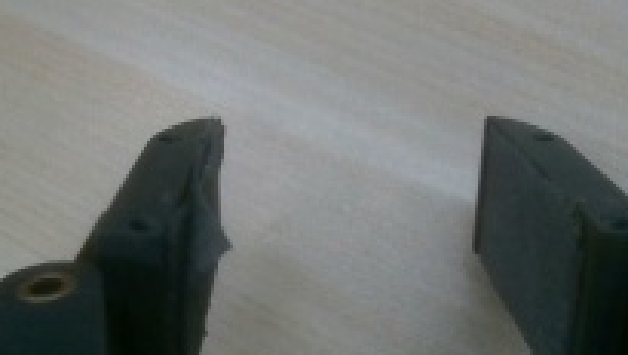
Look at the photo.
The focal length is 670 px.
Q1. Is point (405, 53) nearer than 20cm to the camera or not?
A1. yep

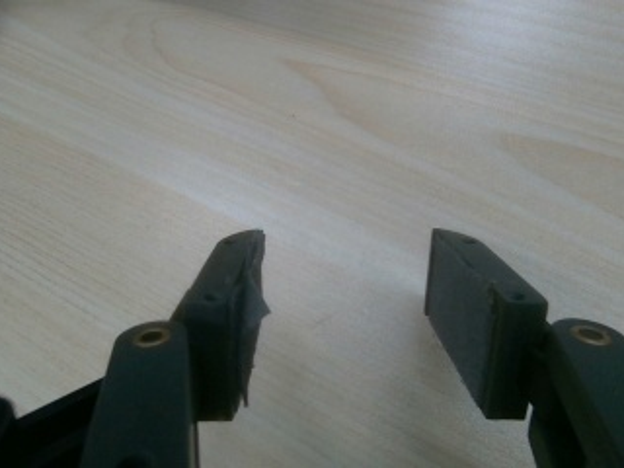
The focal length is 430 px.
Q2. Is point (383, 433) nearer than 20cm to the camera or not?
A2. yep

